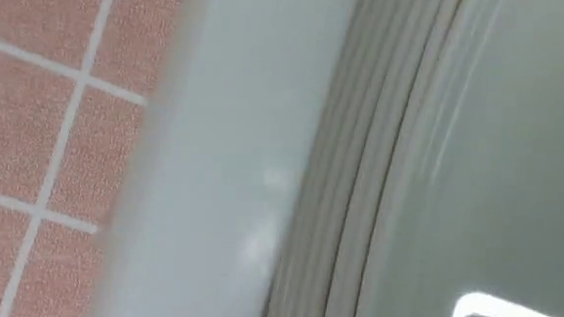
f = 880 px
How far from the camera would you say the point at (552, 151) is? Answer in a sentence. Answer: Along the camera's viewing axis, the point at (552, 151) is 8.5 inches out.
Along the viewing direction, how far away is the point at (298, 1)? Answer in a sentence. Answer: Along the camera's viewing axis, the point at (298, 1) is 4.6 inches out.
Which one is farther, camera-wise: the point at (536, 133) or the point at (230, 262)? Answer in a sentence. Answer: In this photo, of the point at (536, 133) and the point at (230, 262), the more distant one is the point at (536, 133).
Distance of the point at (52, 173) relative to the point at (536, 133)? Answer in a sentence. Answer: The distance from the point at (536, 133) to the point at (52, 173) is 4.8 inches.
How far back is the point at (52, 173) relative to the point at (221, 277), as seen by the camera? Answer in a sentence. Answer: Compared with the point at (221, 277), the point at (52, 173) is farther from the lens by 4.6 inches.
